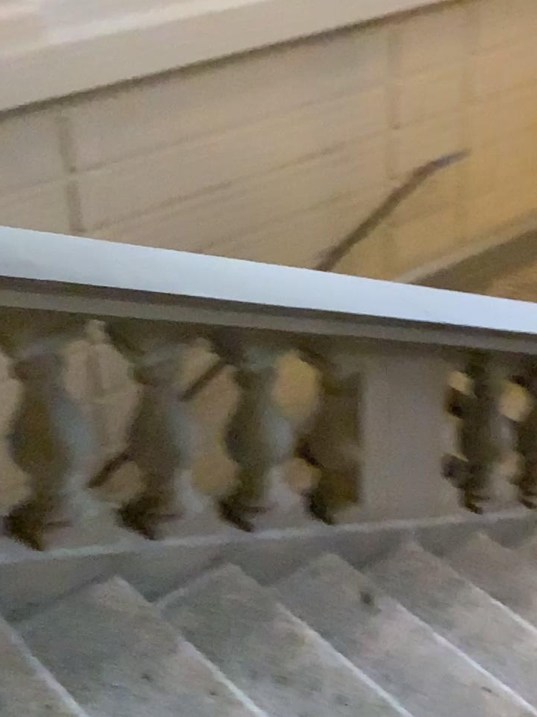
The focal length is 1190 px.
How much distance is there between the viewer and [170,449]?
2954mm

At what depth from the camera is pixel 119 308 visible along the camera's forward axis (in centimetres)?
258

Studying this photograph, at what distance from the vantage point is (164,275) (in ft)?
8.92

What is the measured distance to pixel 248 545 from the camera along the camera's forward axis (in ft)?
10.5

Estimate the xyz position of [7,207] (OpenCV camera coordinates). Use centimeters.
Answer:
(-107, -62, 492)

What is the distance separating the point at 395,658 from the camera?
3.06 metres

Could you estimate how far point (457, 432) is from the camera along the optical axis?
151 inches

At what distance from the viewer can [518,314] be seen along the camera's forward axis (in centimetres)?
340

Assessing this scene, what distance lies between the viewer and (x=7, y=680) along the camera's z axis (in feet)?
7.78

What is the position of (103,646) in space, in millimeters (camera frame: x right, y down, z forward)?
(-363, 631, 2666)

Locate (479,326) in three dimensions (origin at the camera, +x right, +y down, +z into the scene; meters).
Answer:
(0.58, -0.09, 3.24)

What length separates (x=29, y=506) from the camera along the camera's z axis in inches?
107
